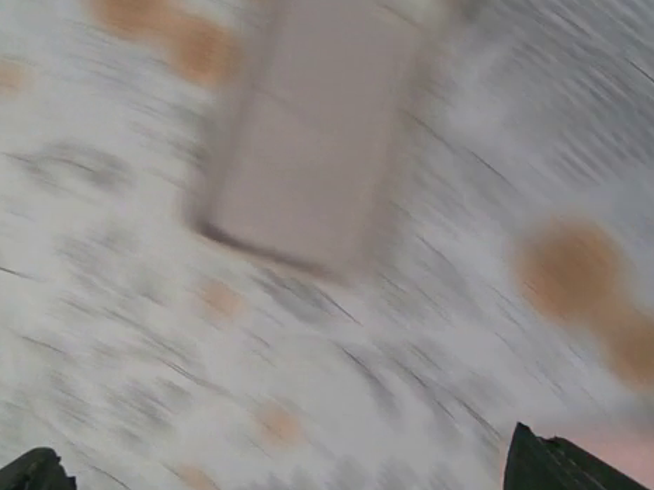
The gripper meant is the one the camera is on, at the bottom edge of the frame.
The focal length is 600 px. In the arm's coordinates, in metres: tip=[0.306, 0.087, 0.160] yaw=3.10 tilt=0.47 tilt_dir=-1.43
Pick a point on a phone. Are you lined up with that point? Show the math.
Phone: pixel (309, 135)
Spot straight below the gripper: (340, 353)
Offset right in the picture ≈ -0.011 m
Offset up in the picture ≈ 0.089 m
Picture right, in the arm's axes = (cos(yaw), sin(yaw)) = (cos(3.10), sin(3.10)) = (-0.999, 0.042)
Picture up, in the arm's axes = (-sin(yaw), cos(yaw)) = (-0.042, -0.999)
Move = offset right × picture right + offset up × picture up = -0.011 × (-0.999, 0.042) + 0.089 × (-0.042, -0.999) = (0.007, -0.089) m
New position = tip + move = (0.306, 0.087) + (0.007, -0.089) = (0.313, -0.002) m
Length of the move = √(0.007² + (-0.089)²) = 0.089 m
Lined up (within 0.02 m)? 0.089 ≥ 0.02, so no
